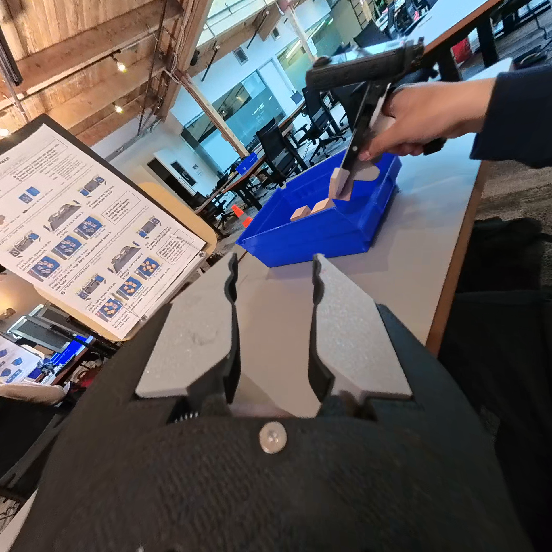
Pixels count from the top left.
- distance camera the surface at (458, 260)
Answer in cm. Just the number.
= 27.1
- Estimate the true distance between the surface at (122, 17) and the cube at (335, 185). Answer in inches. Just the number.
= 217.7
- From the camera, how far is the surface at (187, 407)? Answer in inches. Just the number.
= 2.5
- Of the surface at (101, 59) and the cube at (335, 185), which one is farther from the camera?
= surface at (101, 59)
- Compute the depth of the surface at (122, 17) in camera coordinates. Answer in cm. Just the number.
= 355.4
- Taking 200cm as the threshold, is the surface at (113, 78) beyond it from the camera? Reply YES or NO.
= YES
